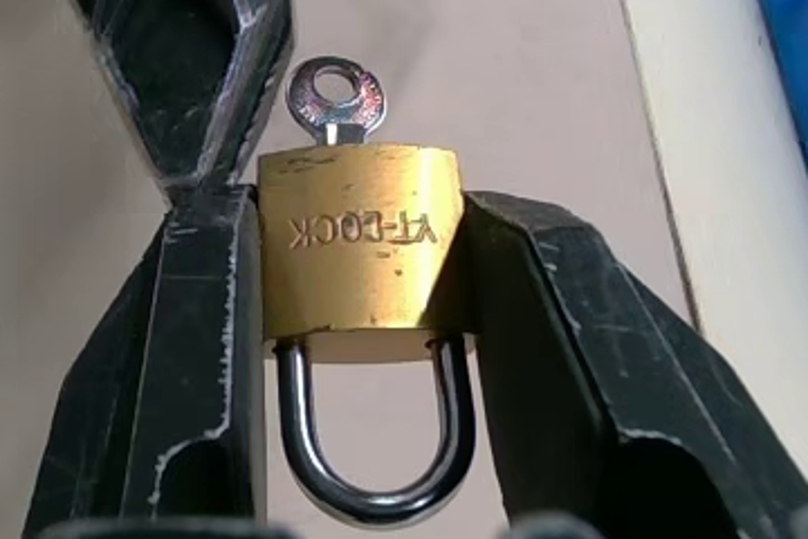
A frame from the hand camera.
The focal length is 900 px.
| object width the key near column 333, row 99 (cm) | 1.3 |
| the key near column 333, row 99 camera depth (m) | 0.118 |
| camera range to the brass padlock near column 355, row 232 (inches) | 3.9 |
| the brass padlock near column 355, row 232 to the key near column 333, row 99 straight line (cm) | 2.4 |
